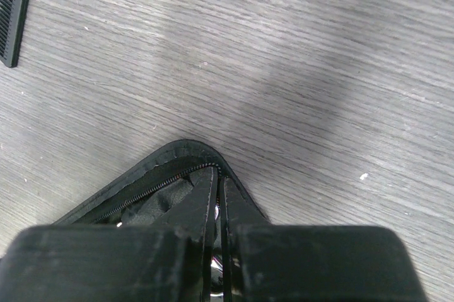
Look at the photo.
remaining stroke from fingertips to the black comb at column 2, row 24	87 millimetres
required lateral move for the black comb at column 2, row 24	left
